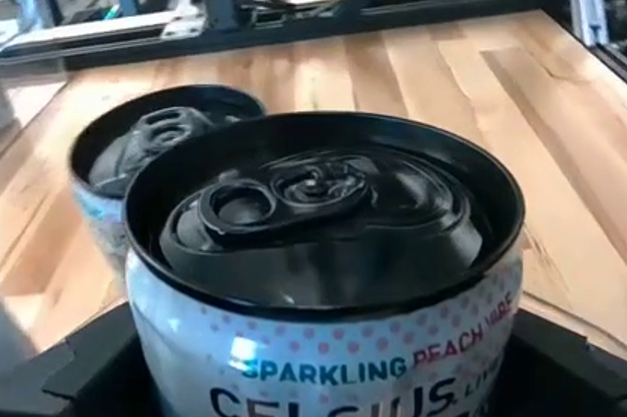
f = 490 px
From the hand camera's perspective, the soda can at pixel x=323, y=231 is offset from the gripper centerline by 29 mm up.
